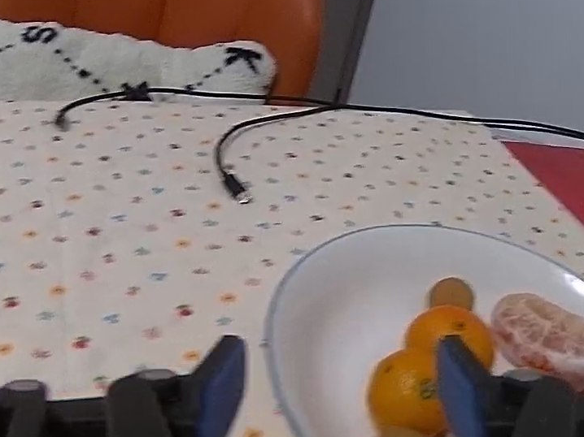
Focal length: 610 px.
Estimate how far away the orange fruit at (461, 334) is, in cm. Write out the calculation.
True size: about 3.9 cm
Opposite edges: (412, 322), (493, 342)
Size in pixels = sqrt((493 - 412)^2 + (342 - 322)^2) = 83 px
Depth = focal length * true size / size in pixels = 610 * 3.9 / 83 = 28.7 cm
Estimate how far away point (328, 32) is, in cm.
179.8
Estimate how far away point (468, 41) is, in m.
1.373
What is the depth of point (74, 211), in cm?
33.1
